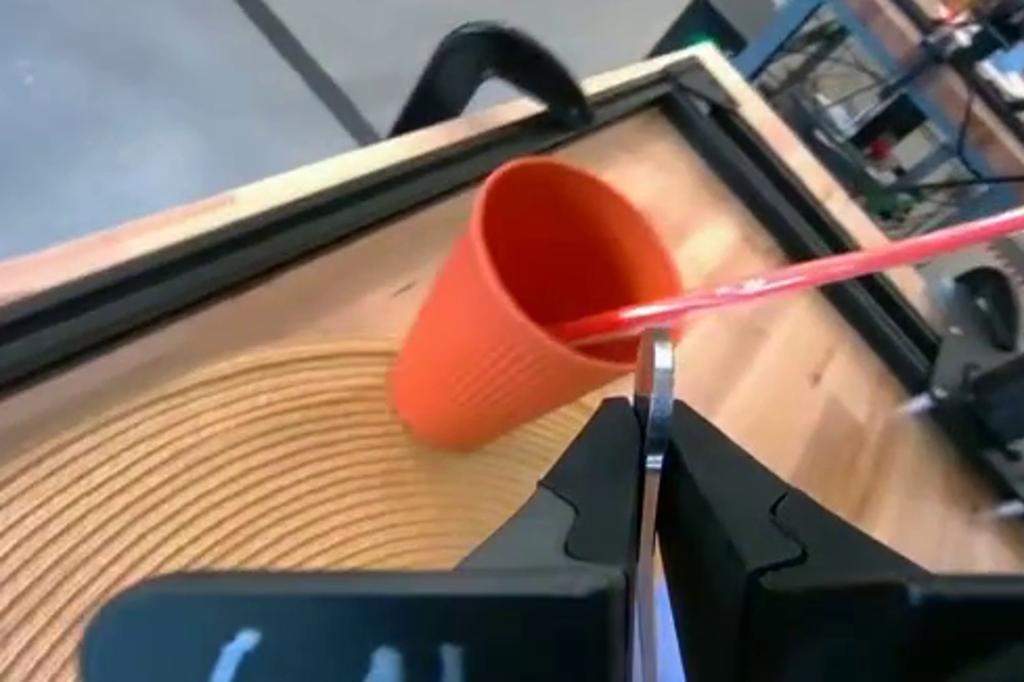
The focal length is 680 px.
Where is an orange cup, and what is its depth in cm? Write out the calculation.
Pixel: (560, 258)
Edges: (476, 446), (607, 184)
Size in the image = √((607 − 476)² + (446 − 184)²) = 293 px
Actual size ≈ 11.0 cm
Depth = focal length × actual size / size in the image = 680 × 11.0 / 293 = 25.5 cm
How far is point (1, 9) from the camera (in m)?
1.126
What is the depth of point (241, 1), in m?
1.443
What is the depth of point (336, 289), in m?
0.279
